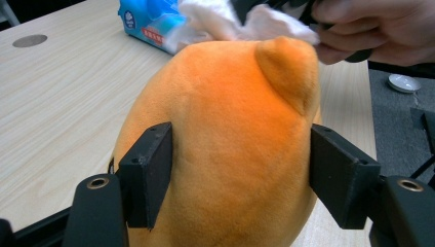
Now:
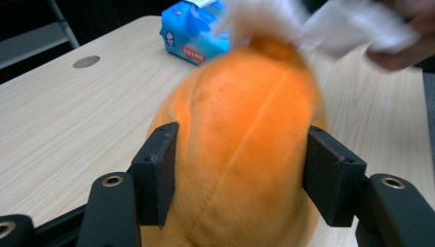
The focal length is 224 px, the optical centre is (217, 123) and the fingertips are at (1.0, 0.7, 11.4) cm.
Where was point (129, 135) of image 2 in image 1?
[84, 120]
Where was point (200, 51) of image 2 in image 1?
[162, 34]
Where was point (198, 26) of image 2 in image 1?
[160, 6]
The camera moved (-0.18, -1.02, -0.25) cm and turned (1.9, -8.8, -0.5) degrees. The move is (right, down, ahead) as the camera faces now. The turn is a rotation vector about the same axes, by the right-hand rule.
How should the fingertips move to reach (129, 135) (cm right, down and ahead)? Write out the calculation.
Same point in image 1: (84, 120)
Lens distortion: small
Corrected for the turn = (84, 120) rotated by (-1.9, 8.8, 0.5) degrees = (127, 126)
Parallax in y = 126 - 135 = -9 px, too small to triangulate
Depth ≈ 25.9 cm
Right of the camera = (x - centre x) · depth / focal length = (129 - 217) · 25.9 / 224 = -10.2 cm
Down from the camera = (y - centre y) · depth / focal length = (135 - 123) · 25.9 / 224 = 1.4 cm
Offset = (right, down, depth) - fingertips = (-10.2, 1.4, 25.9) - (1.0, 0.7, 11.4) = (-11.2, 0.7, 14.5) cm
Between the fingers? no
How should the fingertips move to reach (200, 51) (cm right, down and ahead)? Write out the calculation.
Same point in image 1: (162, 34)
Lens distortion: small
Corrected for the turn = (162, 34) rotated by (-1.9, 8.8, 0.5) degrees = (199, 44)
Parallax in y = 44 - 51 = -7 px, too small to triangulate
Depth ≈ 32.5 cm
Right of the camera = (x - centre x) · depth / focal length = (200 - 217) · 32.5 / 224 = -2.5 cm
Down from the camera = (y - centre y) · depth / focal length = (51 - 123) · 32.5 / 224 = -10.4 cm
Offset = (right, down, depth) - fingertips = (-2.5, -10.4, 32.5) - (1.0, 0.7, 11.4) = (-3.5, -11.1, 21.1) cm
Between the fingers? no
